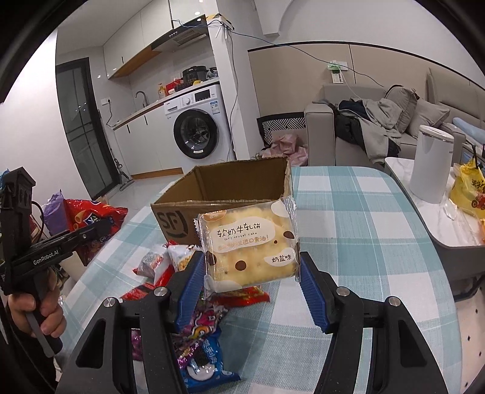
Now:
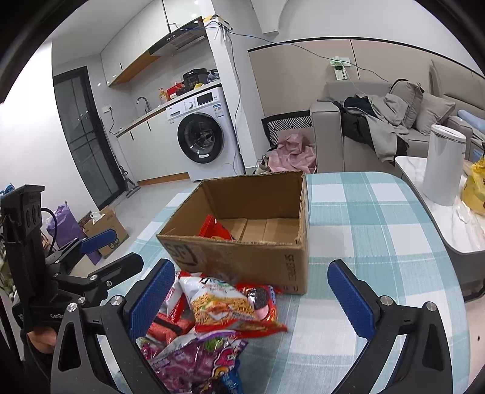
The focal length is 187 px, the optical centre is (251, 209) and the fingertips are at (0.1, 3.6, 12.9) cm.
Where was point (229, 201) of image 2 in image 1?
[218, 184]
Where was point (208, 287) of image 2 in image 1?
[194, 251]
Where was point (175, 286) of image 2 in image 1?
[164, 256]
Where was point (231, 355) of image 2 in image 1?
[212, 316]
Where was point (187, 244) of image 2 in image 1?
[180, 210]
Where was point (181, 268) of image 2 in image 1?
[170, 239]
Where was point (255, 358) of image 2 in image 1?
[237, 329]
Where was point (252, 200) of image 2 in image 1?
[240, 183]
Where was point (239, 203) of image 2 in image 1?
[228, 186]
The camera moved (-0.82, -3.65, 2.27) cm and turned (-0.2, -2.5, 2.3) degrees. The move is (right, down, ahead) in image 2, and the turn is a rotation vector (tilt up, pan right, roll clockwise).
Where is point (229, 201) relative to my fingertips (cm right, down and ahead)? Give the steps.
In image 1: (218, 184)
Lens distortion: small
Corrected for the turn = (218, 184) rotated by (0.2, 2.5, -2.3) degrees = (225, 185)
Disparity in y = 185 - 201 = -16 px
Pixels from centre = 185 - 209 = -24 px
Depth = (focal length × move down - pixels from centre × move ahead) / disparity = (187 × (-3.65) - (-24) × 2.27) / (-16) = (-682.55 - (-54.48)) / (-16) = -628.07 / (-16) = 39.3 cm
Right of the camera ≈ -4.7 cm
Down from the camera ≈ -1.8 cm
From the fingertips = (right, down, depth) - fingertips = (-4.7, -1.8, 39.3) - (0.1, 3.6, 12.9) = (-4.8, -5.4, 26.4) cm
Would closing now pinch that exact spot? no
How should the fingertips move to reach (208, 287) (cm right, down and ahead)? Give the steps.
In image 1: (194, 251)
Lens distortion: too large to triangulate
Depth ≈ 19.9 cm
Right of the camera ≈ -5.0 cm
Down from the camera ≈ 9.0 cm
From the fingertips = (right, down, depth) - fingertips = (-5.0, 9.0, 19.9) - (0.1, 3.6, 12.9) = (-5.1, 5.4, 7.0) cm
Would closing now pinch that exact spot? no
